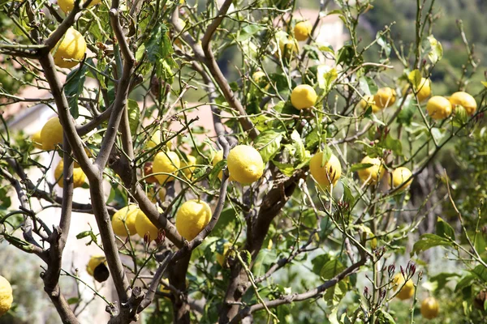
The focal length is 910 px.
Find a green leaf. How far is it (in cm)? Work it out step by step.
Pixel: (75, 87)
Edge pixels: (71, 115), (88, 58)
Size in pixels = sqrt((88 - 71)^2 + (115 - 58)^2) = 59 px
True size ≈ 9.9 cm
Distance = focal length * true size / size in pixels = 910 * 9.9 / 59 = 152.7 cm
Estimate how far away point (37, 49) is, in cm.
132.8
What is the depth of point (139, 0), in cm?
150.9
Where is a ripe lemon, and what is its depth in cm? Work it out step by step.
Pixel: (192, 218)
Edge pixels: (182, 236), (203, 201)
Size in pixels = sqrt((203 - 182)^2 + (236 - 201)^2) = 41 px
True size ≈ 7.4 cm
Distance = focal length * true size / size in pixels = 910 * 7.4 / 41 = 164.2 cm
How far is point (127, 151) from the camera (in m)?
1.625
